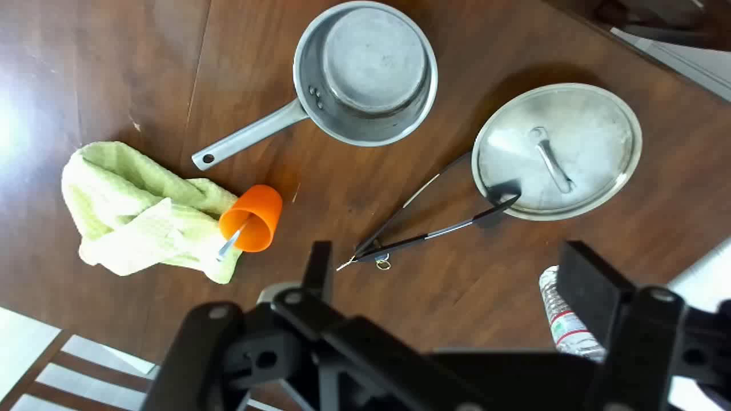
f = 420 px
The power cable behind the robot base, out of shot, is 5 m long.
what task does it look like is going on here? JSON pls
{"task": "handling kitchen items on a tabletop with a gripper", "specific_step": "unclear from one frame"}
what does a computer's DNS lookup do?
turns domain names into IP addresses
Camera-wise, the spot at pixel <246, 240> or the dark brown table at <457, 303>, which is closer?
The spot at pixel <246, 240>
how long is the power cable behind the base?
The power cable behind the base is 5 m long.
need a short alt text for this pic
Top-down view of a saucepan, a lid, tongs, a cup, a cloth and a bottle on a wooden table, with black gripper parts in front.
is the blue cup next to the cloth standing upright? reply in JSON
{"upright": false, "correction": "the cup is orange, not blue, and it's tipped on its side"}
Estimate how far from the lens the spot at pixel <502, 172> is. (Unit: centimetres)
54.1 centimetres
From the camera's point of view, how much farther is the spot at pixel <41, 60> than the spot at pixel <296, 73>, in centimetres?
12.2 centimetres
